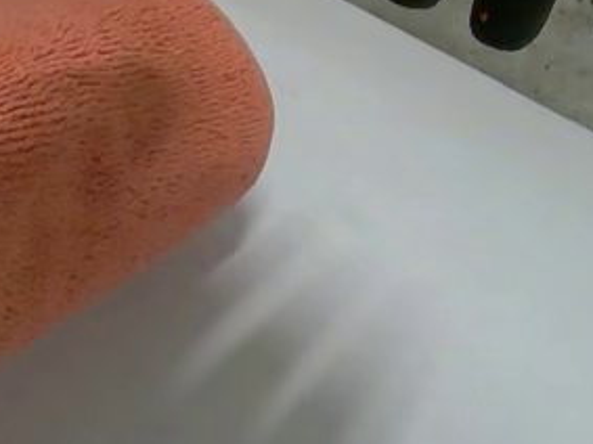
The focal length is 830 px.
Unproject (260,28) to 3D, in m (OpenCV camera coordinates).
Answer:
(-0.023, -0.118, 0.508)

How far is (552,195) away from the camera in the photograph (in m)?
0.466

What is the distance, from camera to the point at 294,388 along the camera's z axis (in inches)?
9.31

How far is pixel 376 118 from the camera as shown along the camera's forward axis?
1.488ft

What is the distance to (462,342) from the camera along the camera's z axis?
0.295 meters

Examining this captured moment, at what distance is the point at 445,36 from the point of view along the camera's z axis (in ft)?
2.152

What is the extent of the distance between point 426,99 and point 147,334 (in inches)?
13.34

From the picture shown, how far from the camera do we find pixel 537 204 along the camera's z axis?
17.51 inches

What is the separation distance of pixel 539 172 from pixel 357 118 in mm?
120

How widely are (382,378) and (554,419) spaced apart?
0.203ft

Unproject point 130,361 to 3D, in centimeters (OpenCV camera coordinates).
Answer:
(-4.4, 3.7, 21.6)

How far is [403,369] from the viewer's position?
0.876ft

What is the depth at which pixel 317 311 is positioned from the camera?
0.273 metres

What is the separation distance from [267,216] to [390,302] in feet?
0.179

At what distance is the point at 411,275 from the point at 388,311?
0.107 feet

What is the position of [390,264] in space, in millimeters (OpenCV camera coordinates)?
(34, 16, 321)

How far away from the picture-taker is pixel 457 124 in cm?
50.8
